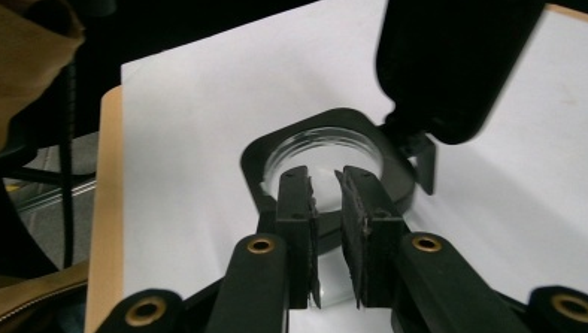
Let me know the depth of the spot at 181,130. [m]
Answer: 0.335 metres.
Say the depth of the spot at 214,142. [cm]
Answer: Looks like 31.5 centimetres.
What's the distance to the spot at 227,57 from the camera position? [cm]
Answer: That's 42.5 centimetres.
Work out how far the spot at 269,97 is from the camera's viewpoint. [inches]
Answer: 13.8 inches.
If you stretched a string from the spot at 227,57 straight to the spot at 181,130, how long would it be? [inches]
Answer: About 5.6 inches, straight-line.
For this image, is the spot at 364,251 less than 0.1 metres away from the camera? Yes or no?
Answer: yes
